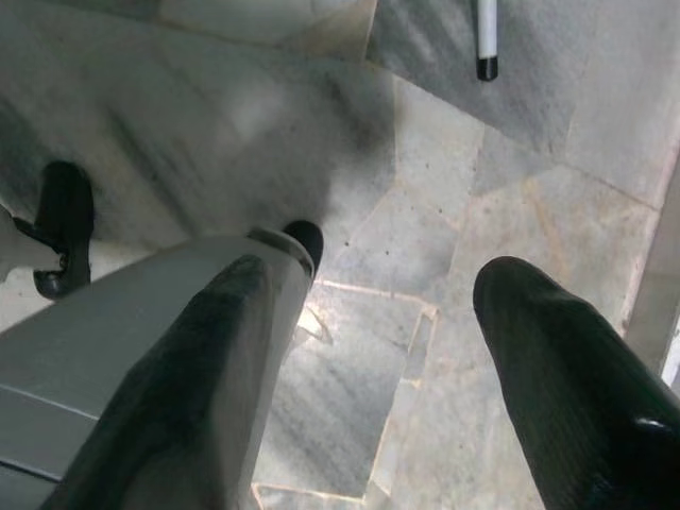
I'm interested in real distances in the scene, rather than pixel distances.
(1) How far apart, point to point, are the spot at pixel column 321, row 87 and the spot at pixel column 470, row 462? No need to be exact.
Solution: Approximately 24 in.
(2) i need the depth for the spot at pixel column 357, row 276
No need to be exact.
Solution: Approximately 25 in.
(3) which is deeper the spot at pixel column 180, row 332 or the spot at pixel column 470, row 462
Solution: The spot at pixel column 470, row 462.
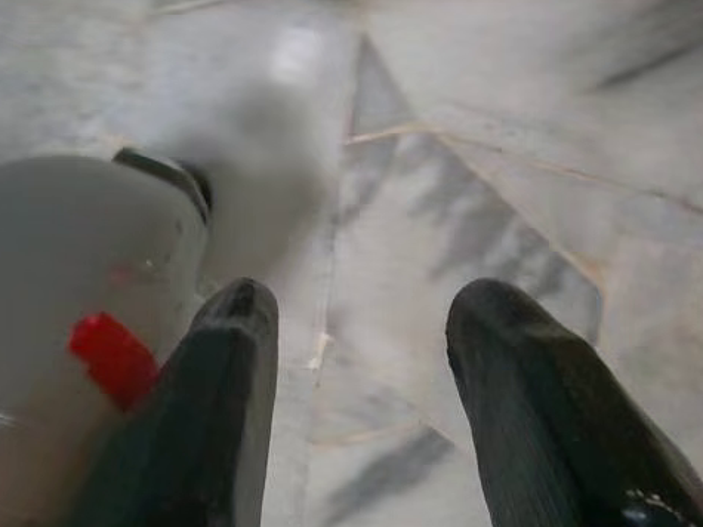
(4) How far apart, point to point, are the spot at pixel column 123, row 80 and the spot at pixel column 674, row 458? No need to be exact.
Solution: Approximately 24 in.
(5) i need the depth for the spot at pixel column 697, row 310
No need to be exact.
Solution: Approximately 28 in.
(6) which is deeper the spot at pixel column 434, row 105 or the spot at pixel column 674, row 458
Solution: The spot at pixel column 434, row 105.
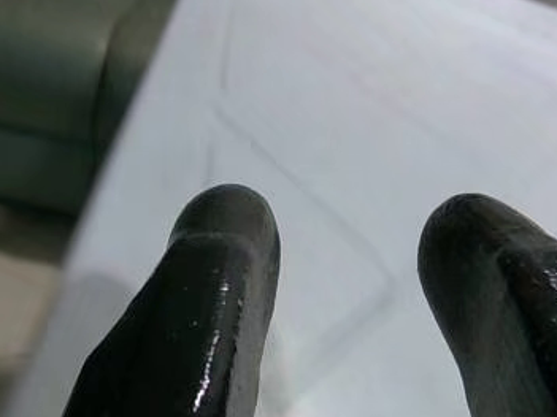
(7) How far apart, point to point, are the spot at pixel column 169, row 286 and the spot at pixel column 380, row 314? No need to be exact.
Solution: Approximately 5 in.
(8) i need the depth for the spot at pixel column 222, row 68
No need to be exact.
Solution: Approximately 12 in.
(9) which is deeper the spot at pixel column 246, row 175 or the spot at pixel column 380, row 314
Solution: The spot at pixel column 246, row 175.
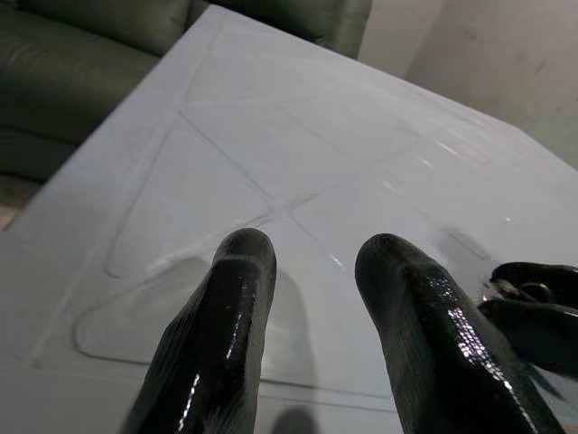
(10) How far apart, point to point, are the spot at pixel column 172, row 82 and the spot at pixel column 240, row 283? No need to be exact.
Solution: Approximately 10 in.
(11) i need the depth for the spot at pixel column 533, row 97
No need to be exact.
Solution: Approximately 43 in.
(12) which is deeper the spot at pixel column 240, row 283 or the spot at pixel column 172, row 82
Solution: The spot at pixel column 172, row 82.
